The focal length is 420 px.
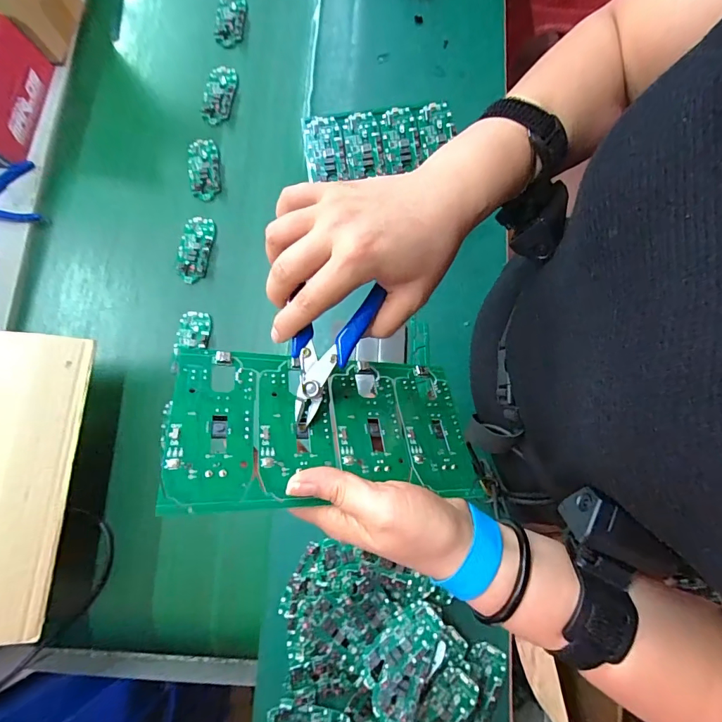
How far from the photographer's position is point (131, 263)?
66.1cm

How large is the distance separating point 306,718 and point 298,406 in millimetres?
434

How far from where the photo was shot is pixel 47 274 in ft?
2.111

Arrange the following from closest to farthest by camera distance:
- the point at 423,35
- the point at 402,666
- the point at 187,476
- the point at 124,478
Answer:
the point at 187,476 < the point at 402,666 < the point at 124,478 < the point at 423,35

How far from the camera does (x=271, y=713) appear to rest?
0.487 metres

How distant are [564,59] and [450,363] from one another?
0.354m

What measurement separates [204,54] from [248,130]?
0.491 feet

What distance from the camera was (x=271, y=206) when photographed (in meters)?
0.681

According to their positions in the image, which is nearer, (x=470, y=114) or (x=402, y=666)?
(x=402, y=666)

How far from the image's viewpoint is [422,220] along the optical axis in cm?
23.5

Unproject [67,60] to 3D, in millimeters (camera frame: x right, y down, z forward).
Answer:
(-437, -451, 670)

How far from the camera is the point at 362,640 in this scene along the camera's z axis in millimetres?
455

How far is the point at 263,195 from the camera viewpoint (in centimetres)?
67.4

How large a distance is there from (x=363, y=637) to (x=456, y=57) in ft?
2.719

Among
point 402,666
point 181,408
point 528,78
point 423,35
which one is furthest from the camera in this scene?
point 423,35

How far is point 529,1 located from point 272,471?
127.6cm

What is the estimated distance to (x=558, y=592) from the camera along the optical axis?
0.752 feet

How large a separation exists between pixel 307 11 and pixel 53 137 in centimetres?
44.0

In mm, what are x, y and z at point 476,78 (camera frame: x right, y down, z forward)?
(190, -457, 669)

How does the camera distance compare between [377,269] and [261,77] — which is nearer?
[377,269]

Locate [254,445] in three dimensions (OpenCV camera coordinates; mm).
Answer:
(-62, 50, 251)

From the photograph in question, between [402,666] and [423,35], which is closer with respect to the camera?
[402,666]

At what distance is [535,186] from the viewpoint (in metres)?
0.287
